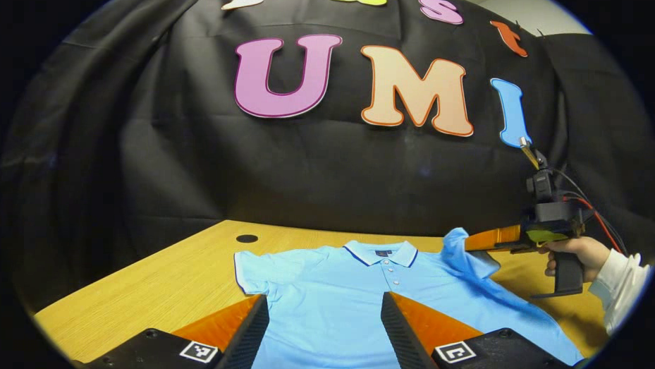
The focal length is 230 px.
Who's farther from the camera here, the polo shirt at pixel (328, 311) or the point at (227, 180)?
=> I think the point at (227, 180).
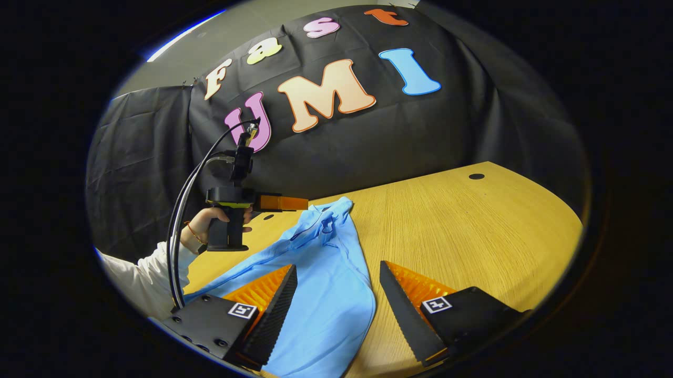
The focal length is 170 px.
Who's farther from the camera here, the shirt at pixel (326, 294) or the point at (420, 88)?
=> I think the point at (420, 88).
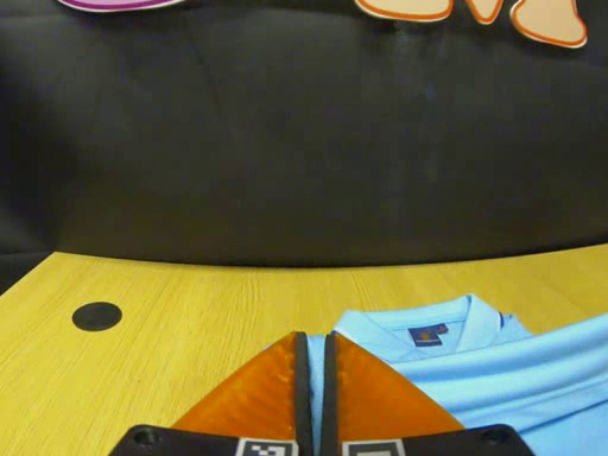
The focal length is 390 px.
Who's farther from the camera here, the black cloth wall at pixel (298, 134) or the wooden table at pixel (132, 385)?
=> I think the black cloth wall.
